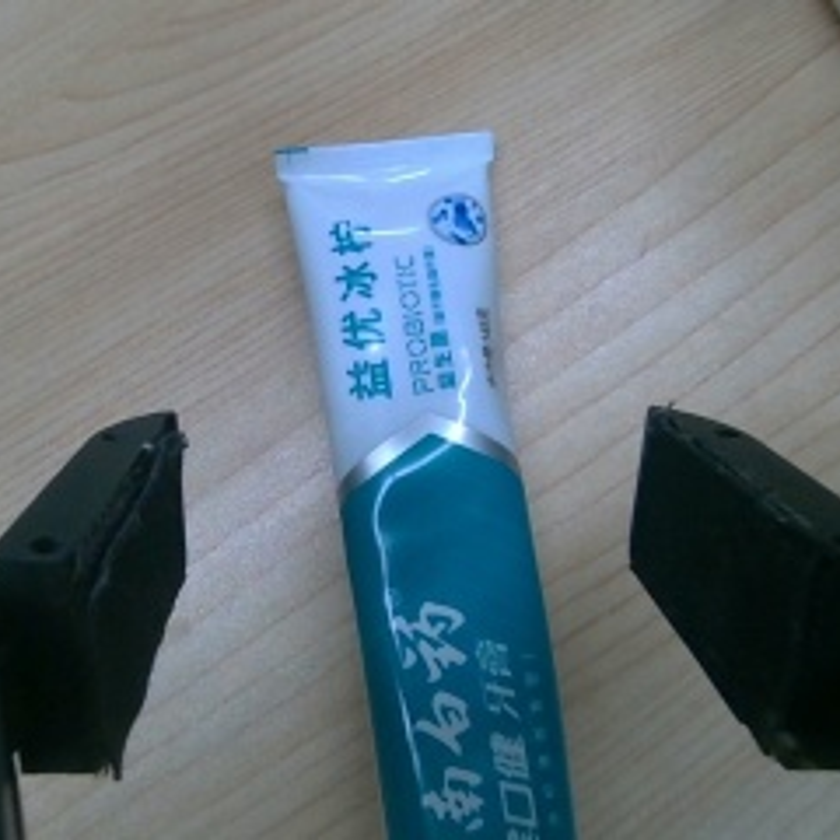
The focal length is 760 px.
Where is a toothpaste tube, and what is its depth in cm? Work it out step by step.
Position in the image: (386, 201)
Edges: (342, 502), (519, 481)
Span in pixels = √((519 − 342)² + (502 − 481)²) = 178 px
True span ≈ 3.3 cm
Depth = focal length × true span ÷ span in pixels = 760 × 3.3 ÷ 178 = 14.1 cm
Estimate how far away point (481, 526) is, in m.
0.136
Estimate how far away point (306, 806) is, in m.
0.150
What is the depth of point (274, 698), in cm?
15.4
